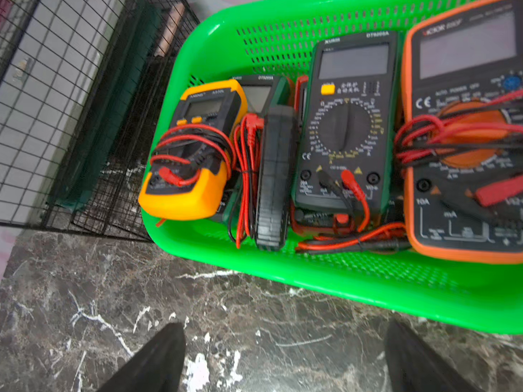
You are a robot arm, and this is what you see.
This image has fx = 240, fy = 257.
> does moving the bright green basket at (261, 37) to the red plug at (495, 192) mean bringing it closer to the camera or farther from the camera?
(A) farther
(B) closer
B
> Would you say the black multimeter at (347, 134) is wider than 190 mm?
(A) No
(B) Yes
A
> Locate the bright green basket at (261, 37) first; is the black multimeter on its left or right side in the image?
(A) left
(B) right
B
